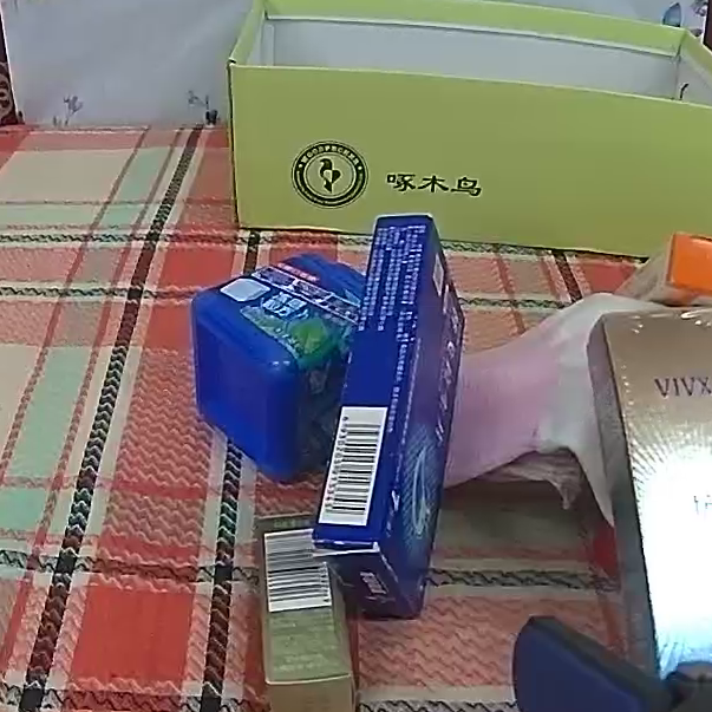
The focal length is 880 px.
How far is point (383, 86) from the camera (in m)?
0.374
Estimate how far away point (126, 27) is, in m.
0.543
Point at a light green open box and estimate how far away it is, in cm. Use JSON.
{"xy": [502, 145], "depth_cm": 38.6}
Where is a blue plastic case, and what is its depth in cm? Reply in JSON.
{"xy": [272, 358], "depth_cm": 27.8}
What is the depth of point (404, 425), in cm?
23.2
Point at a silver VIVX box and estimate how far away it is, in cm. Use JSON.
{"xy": [697, 488], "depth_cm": 20.5}
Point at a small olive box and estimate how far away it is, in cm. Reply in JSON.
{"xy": [307, 629], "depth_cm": 22.8}
